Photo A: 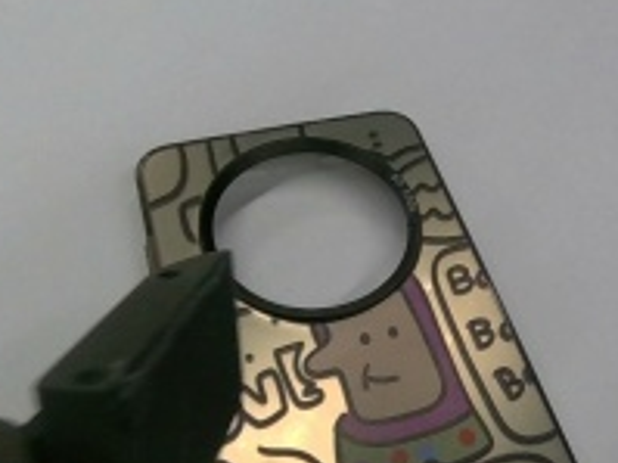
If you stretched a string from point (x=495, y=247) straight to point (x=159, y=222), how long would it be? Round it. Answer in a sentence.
They're about 9cm apart.
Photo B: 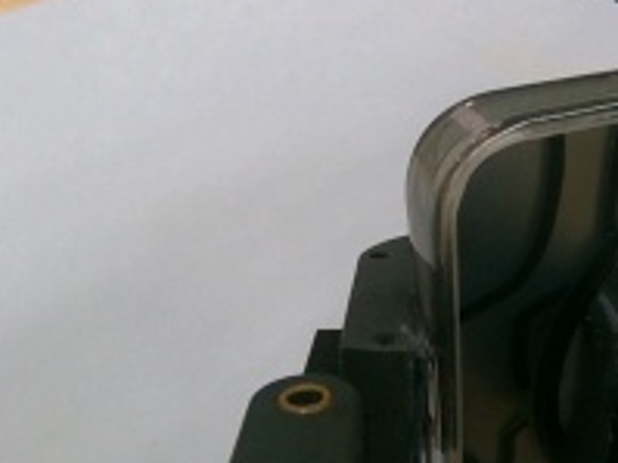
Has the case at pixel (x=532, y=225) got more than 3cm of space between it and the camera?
Yes
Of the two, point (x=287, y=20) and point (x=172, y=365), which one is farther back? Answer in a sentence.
Point (x=287, y=20) is the more distant one.
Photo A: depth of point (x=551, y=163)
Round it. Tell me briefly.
Looks like 20cm.
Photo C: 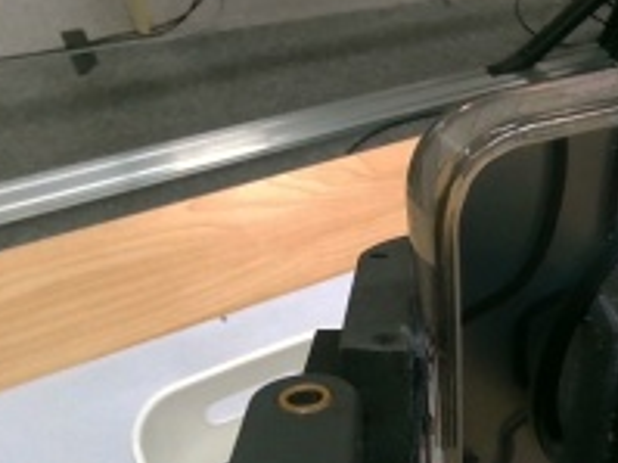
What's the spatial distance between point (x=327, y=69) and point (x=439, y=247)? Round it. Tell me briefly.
Just about 157cm.
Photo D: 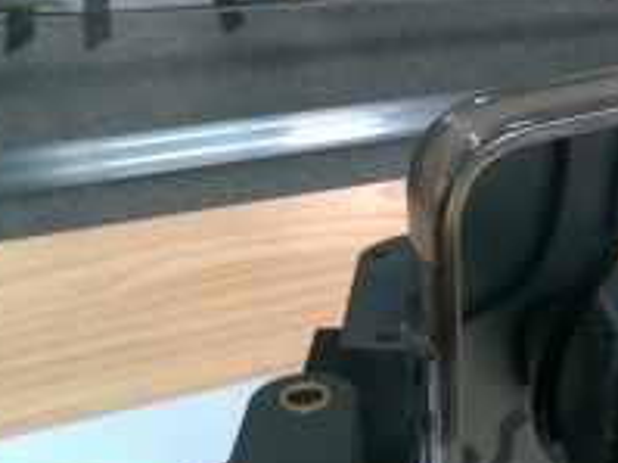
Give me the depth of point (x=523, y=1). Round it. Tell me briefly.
155cm or so.
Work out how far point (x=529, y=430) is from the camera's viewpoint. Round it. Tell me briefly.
Around 7cm.
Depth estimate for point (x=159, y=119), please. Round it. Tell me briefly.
Estimated at 131cm.
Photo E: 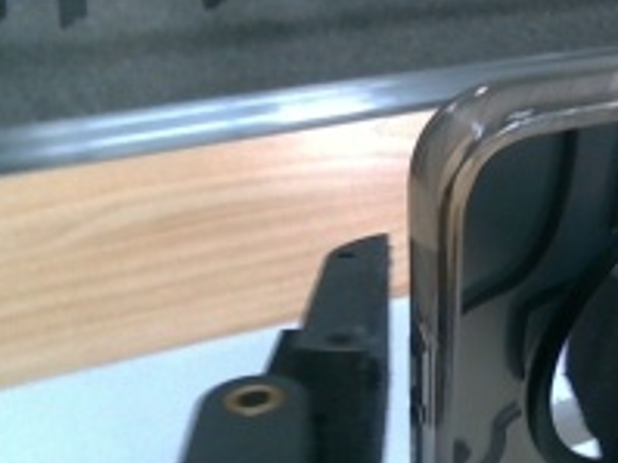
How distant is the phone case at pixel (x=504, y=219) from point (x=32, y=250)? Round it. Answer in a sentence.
The distance is about 24cm.
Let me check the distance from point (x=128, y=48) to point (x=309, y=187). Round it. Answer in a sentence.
It comes to 116cm.
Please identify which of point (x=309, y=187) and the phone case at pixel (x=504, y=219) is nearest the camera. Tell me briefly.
The phone case at pixel (x=504, y=219), it seems.
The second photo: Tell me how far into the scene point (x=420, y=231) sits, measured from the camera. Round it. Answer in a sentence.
That's 6cm.
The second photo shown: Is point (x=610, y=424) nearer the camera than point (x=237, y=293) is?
Yes
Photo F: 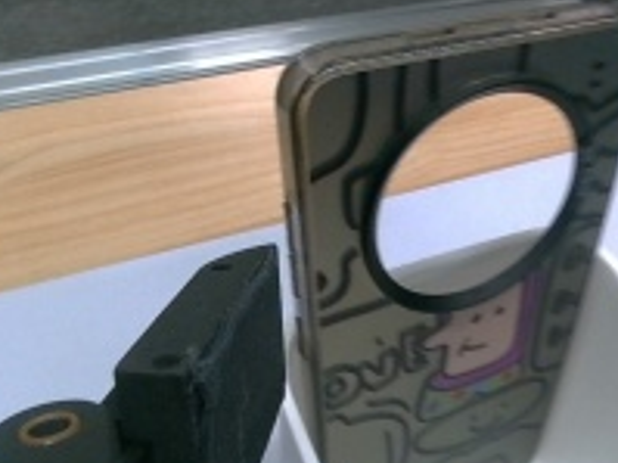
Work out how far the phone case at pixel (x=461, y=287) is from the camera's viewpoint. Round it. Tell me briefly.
Estimated at 16cm.
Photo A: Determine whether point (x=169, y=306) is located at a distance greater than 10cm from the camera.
No
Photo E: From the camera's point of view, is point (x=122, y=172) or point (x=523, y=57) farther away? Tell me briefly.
Point (x=523, y=57), by depth.
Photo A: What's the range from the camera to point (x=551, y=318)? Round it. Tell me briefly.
17cm, roughly.
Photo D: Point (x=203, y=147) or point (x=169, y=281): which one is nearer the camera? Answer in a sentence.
That's point (x=169, y=281).
